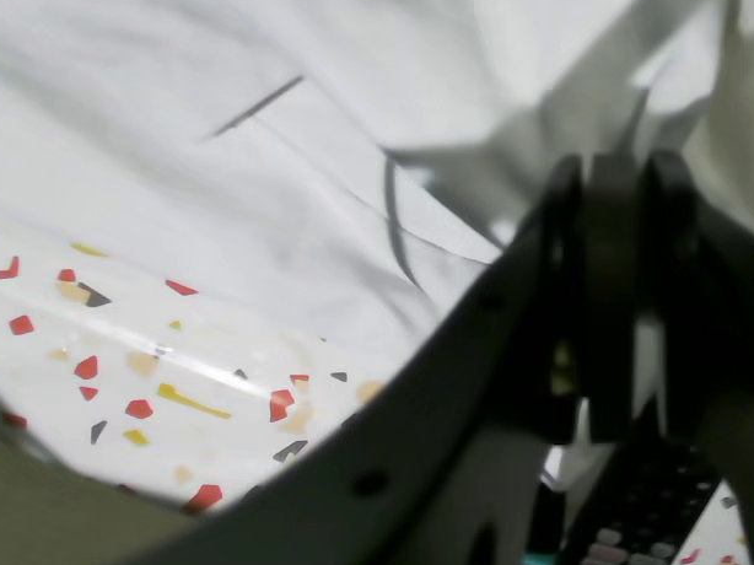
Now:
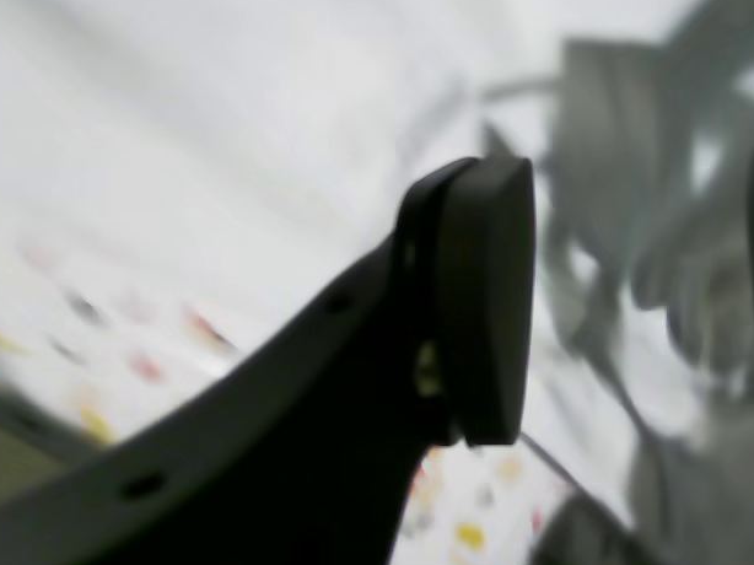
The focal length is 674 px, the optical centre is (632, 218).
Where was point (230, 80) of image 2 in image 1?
[99, 52]
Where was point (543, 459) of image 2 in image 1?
hidden
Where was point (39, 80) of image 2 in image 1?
out of view
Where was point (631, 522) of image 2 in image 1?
hidden
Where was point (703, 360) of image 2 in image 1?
hidden
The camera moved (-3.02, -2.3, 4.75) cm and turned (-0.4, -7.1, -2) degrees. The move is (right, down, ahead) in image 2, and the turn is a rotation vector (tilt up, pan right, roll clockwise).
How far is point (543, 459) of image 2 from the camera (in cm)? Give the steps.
Match in image 1: hidden, so can't triangulate
Depth ≈ 24.1 cm
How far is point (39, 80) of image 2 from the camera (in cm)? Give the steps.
Match in image 1: out of view, so can't triangulate
Depth ≈ 19.9 cm
